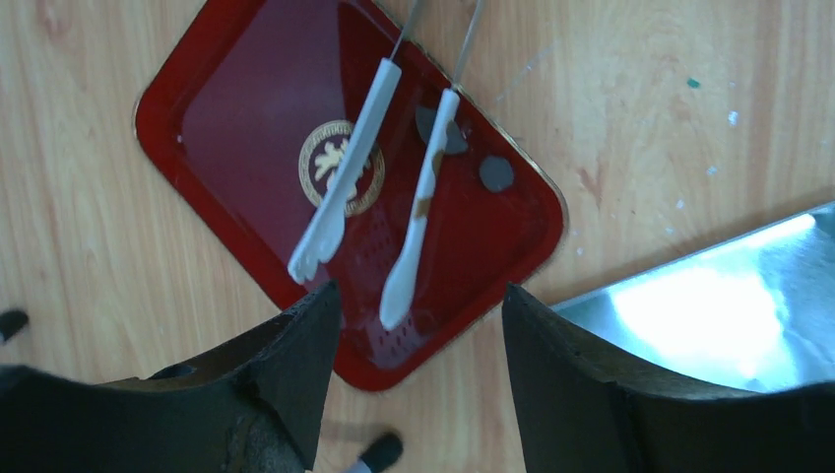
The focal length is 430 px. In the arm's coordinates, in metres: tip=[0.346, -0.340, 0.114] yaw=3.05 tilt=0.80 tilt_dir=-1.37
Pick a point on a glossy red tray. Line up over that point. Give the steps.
Glossy red tray: pixel (250, 103)
Going straight down, the gripper lands at: (470, 250)
Gap right in the picture: about -0.138 m
Gap up in the picture: about 0.086 m
Picture right, in the arm's axes = (cos(yaw), sin(yaw)) = (cos(3.05), sin(3.05)) = (-0.996, 0.091)
Picture up, in the arm's axes = (-sin(yaw), cos(yaw)) = (-0.091, -0.996)
Move = gap right * picture right + gap up * picture up = -0.138 * (-0.996, 0.091) + 0.086 * (-0.091, -0.996) = (0.130, -0.098) m
Goal = tip + move = (0.346, -0.340) + (0.130, -0.098) = (0.476, -0.438) m
Distance to move = sqrt(0.130^2 + (-0.098)^2) = 0.163 m
Lined up before moving (within 0.02 m)? 0.163 >= 0.02, so no
